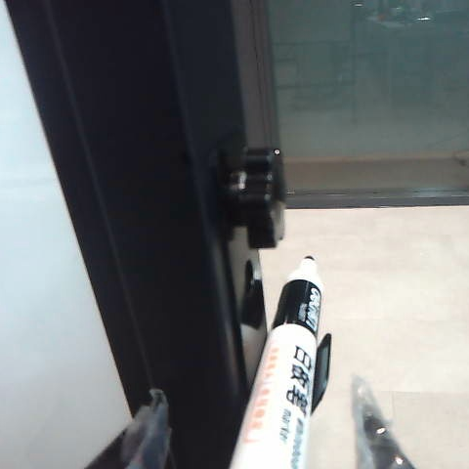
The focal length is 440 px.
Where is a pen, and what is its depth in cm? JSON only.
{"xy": [285, 382], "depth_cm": 10.6}
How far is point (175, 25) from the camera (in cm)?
6.9
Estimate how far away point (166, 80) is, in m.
0.07
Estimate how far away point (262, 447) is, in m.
0.09
